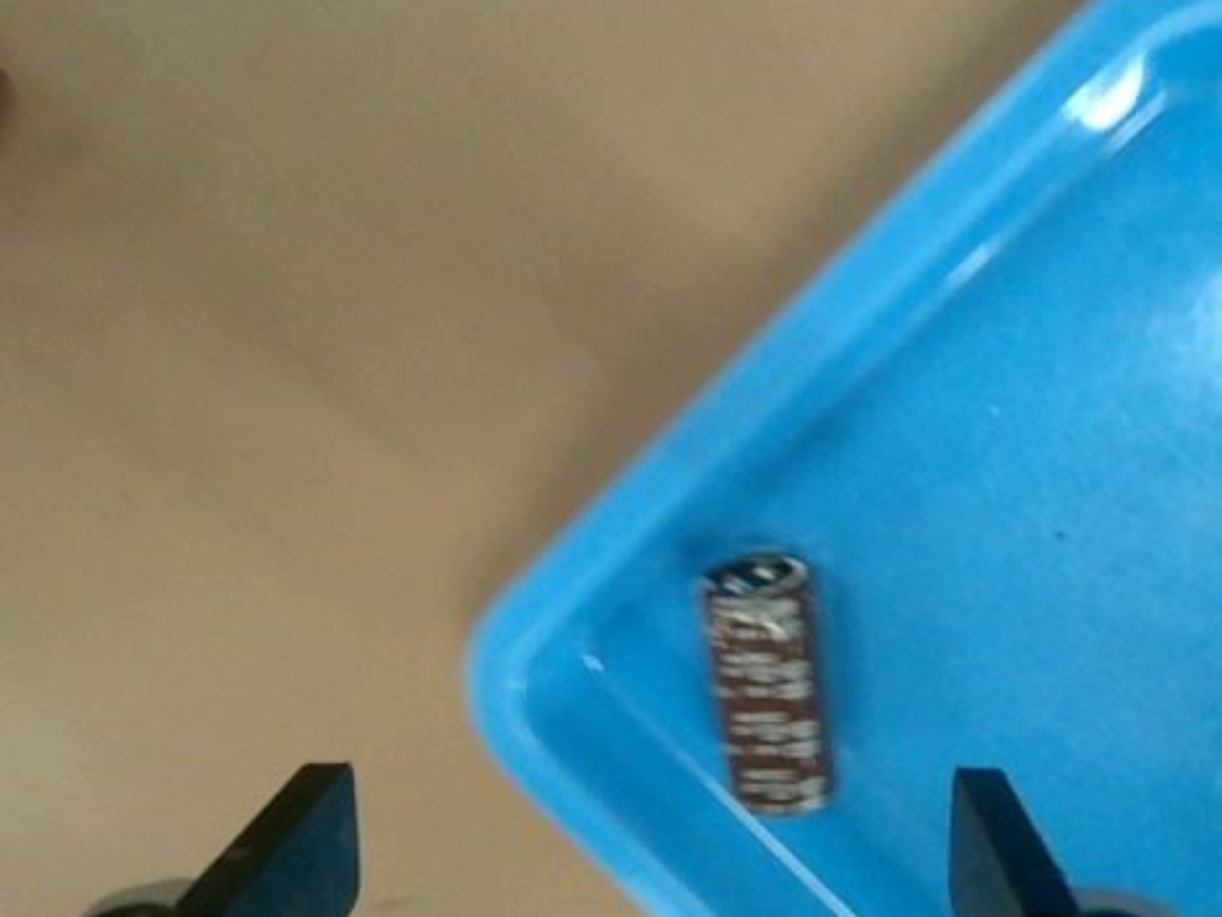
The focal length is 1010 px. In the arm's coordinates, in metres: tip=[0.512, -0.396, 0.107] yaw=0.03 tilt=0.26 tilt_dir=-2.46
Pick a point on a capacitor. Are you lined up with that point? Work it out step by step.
Capacitor: at (767, 678)
Spot straight below the gripper: (747, 614)
Gap right in the picture: about 0.004 m
Gap up in the picture: about -0.017 m
Picture right, in the arm's axes = (cos(yaw), sin(yaw)) = (cos(0.03), sin(0.03)) = (1.000, 0.030)
Picture up, in the arm's axes = (-sin(yaw), cos(yaw)) = (-0.030, 1.000)
Move = gap right * picture right + gap up * picture up = 0.004 * (1.000, 0.030) + (-0.017) * (-0.030, 1.000) = (0.005, -0.017) m
Target = tip + move = (0.512, -0.396) + (0.005, -0.017) = (0.517, -0.413) m
Distance to move = sqrt(0.005^2 + (-0.017)^2) = 0.018 m
Lined up (within 0.02 m)? 0.018 < 0.02, so yes
